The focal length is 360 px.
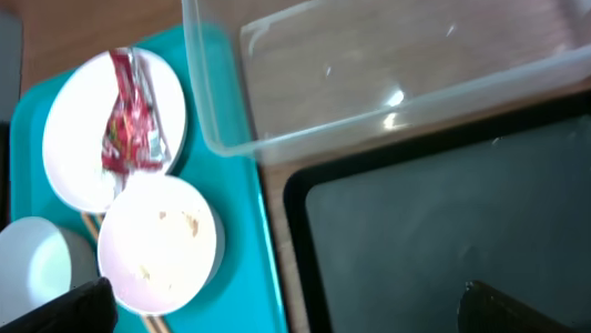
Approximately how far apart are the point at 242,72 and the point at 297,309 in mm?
242

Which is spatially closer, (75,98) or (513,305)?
(513,305)

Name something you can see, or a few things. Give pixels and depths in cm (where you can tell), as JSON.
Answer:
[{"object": "black tray", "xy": [466, 234], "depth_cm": 29.7}, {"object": "clear tub", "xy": [376, 68]}]

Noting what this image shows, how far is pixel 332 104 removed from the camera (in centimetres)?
35.1

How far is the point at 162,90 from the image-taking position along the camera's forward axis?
38.7 cm

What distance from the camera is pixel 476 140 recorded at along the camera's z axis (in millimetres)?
310

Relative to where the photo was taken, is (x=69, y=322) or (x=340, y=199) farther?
(x=340, y=199)

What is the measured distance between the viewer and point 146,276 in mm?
341

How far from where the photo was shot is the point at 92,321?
3.29 inches

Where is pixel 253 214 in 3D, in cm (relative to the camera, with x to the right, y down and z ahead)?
(-4.1, 4.6, 34.6)

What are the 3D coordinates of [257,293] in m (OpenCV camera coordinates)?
(-0.035, 0.117, 0.330)

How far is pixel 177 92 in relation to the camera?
37.4 cm

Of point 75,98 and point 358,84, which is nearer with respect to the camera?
point 358,84

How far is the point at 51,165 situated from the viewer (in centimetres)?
39.9

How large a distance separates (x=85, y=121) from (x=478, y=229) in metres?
0.427

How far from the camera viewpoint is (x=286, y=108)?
362 mm

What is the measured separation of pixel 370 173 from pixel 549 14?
207 millimetres

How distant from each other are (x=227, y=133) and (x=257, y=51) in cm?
12.5
